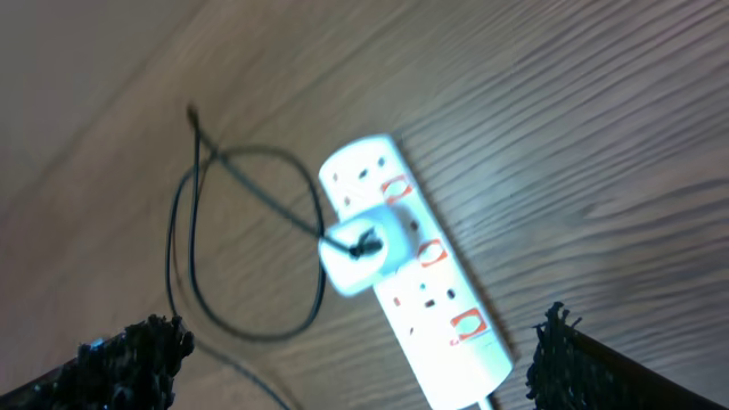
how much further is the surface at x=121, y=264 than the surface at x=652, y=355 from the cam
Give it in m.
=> Around 0.240 m.
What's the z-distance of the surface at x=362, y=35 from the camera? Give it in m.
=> Around 0.322 m.
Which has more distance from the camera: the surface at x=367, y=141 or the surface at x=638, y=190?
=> The surface at x=367, y=141.
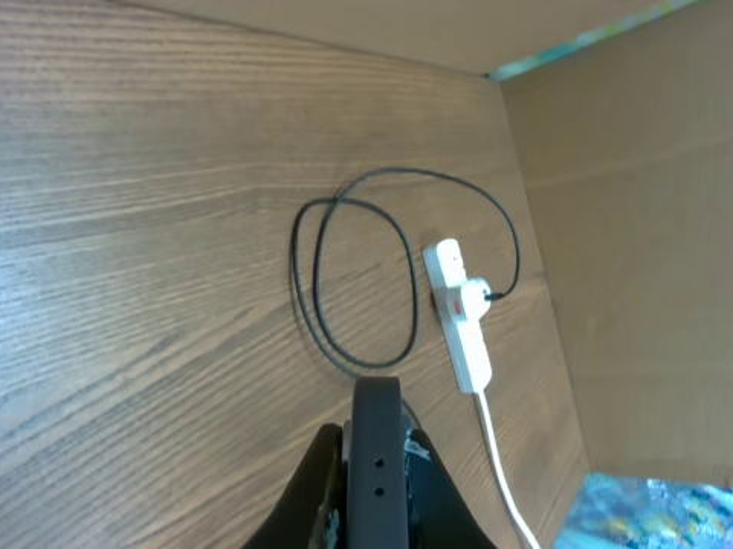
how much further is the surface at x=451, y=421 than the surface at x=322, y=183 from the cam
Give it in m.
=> Around 0.117 m.
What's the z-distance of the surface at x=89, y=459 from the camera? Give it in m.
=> Around 0.323 m.
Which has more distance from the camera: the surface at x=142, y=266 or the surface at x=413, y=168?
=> The surface at x=413, y=168.
